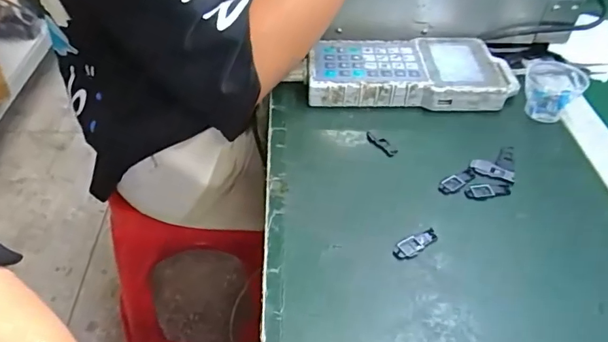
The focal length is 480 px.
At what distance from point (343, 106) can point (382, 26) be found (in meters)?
0.126

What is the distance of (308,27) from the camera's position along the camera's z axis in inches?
19.32

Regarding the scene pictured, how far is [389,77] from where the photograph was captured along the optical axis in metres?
0.498

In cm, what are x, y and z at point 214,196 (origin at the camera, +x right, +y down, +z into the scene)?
(-12.1, 3.5, 65.3)

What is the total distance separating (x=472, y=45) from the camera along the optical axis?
0.548 meters

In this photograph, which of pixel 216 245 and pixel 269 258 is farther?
pixel 216 245

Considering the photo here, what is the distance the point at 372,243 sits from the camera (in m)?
0.380

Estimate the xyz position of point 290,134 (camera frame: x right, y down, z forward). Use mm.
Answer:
(-13, -36, 473)

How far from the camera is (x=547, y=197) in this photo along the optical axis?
423 millimetres

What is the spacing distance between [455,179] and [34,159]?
1.343 metres

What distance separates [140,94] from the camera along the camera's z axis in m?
0.636

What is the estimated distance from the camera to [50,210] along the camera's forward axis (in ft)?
4.244

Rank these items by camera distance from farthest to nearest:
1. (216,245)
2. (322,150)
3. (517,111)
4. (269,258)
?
(216,245), (517,111), (322,150), (269,258)

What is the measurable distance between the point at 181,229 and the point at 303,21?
0.410 meters

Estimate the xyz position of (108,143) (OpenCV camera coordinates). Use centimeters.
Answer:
(-27.7, -3.8, 68.8)

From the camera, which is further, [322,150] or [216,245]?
[216,245]

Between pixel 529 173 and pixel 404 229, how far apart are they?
14.3 cm

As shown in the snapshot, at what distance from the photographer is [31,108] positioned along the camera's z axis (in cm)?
162.7

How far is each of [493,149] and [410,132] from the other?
3.13 inches

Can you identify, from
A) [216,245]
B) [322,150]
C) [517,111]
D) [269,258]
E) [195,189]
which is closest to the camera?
[269,258]

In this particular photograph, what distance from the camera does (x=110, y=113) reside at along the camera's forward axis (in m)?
0.671

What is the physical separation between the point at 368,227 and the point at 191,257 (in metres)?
0.867

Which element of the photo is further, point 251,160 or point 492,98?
point 251,160
